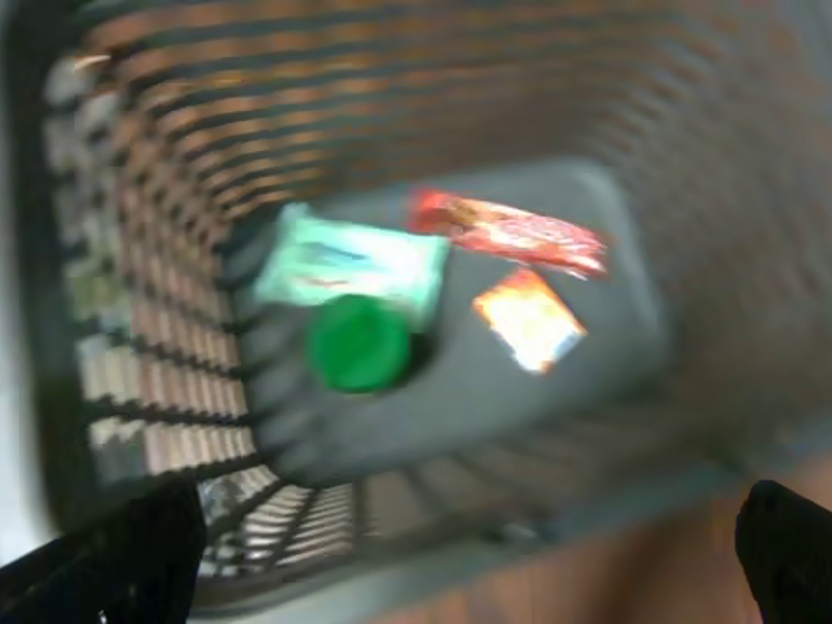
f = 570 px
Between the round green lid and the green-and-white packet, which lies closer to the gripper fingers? The round green lid
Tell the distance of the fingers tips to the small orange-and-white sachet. 37.6 centimetres
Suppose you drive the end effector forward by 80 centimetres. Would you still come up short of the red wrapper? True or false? False
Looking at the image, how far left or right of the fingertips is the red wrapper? Right by 3.7 centimetres
